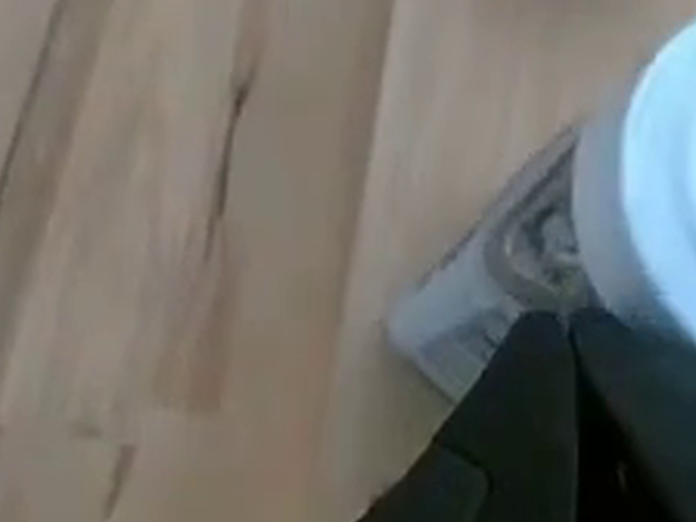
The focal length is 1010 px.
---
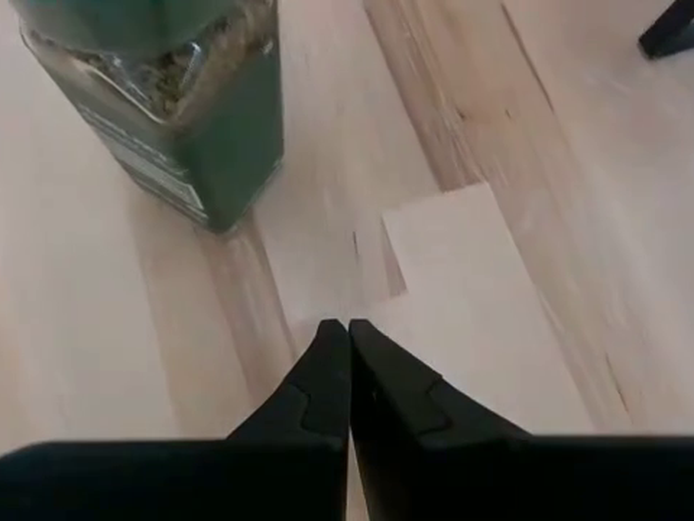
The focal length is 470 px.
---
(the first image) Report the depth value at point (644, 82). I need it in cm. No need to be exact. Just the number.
10

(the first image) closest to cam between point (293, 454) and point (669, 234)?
point (669, 234)

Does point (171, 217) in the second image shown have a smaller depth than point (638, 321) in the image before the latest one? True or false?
false

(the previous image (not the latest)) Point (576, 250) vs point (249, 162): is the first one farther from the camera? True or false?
false

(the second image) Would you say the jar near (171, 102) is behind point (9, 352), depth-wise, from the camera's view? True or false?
false

